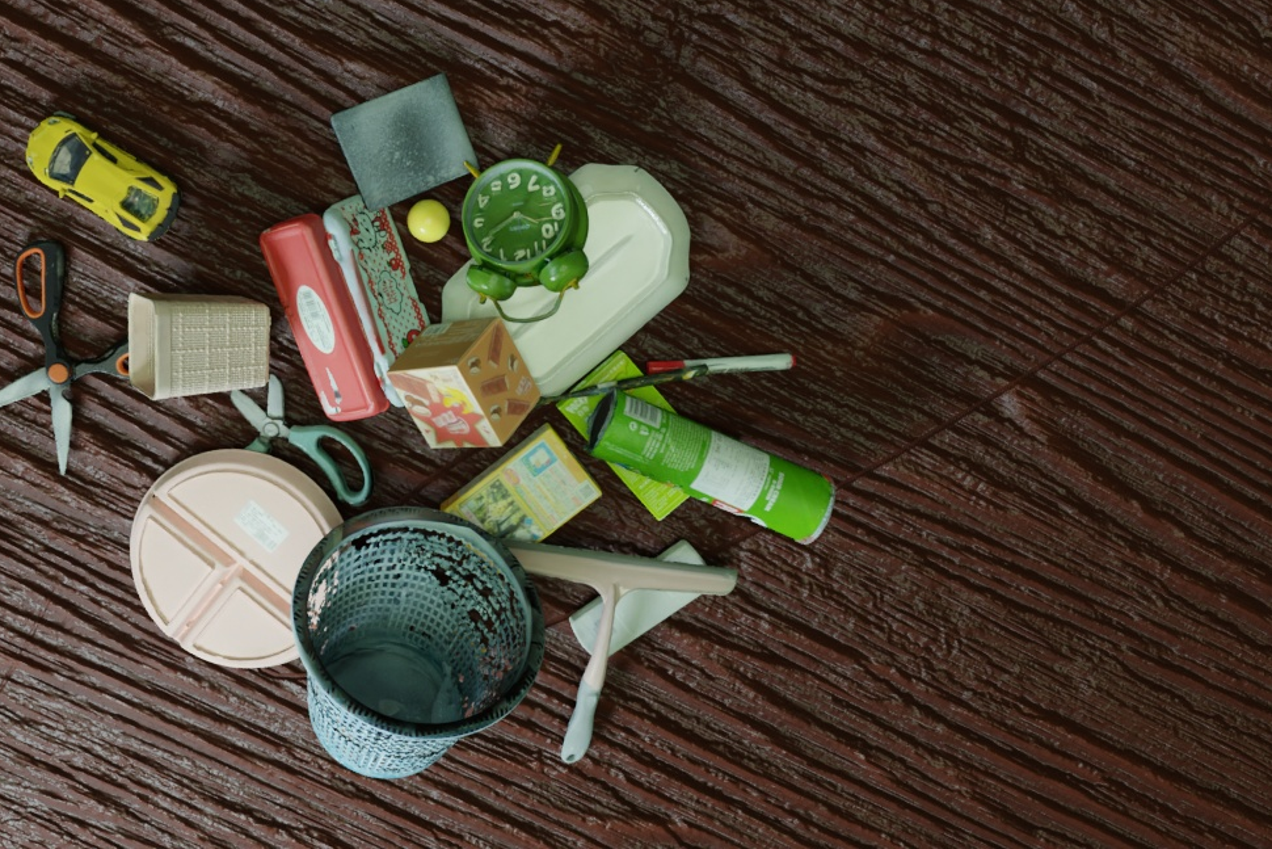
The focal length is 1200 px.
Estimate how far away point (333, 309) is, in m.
1.103
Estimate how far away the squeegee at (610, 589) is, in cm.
120.6
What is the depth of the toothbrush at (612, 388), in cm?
115.6
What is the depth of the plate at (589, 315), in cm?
115.6
